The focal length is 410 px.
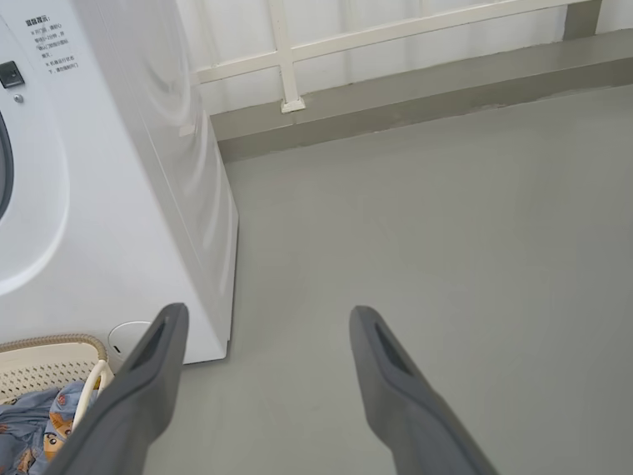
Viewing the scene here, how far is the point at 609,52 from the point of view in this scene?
1.167m

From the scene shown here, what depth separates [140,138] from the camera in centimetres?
41.4

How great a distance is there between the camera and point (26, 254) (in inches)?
18.40

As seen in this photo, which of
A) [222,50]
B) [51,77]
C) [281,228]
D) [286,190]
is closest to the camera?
[51,77]

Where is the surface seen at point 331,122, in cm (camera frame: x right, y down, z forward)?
(3.8, -31.7, 117.7)

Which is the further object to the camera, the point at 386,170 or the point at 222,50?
the point at 222,50

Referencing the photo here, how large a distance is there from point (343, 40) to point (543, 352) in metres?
0.971

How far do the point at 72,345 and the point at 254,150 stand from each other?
31.28 inches

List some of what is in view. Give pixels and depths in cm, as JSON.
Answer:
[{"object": "white railing", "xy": [430, 22], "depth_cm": 120.1}]

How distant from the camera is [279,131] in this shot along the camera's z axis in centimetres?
116.9

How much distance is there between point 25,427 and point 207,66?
103.1 centimetres

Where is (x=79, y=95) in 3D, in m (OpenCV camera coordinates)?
(-0.219, -0.133, 0.358)

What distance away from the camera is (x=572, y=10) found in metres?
1.226

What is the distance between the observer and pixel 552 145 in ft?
3.212

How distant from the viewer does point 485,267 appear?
27.58 inches

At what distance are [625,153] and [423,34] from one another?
66.4 centimetres

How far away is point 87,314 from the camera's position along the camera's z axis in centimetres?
51.8
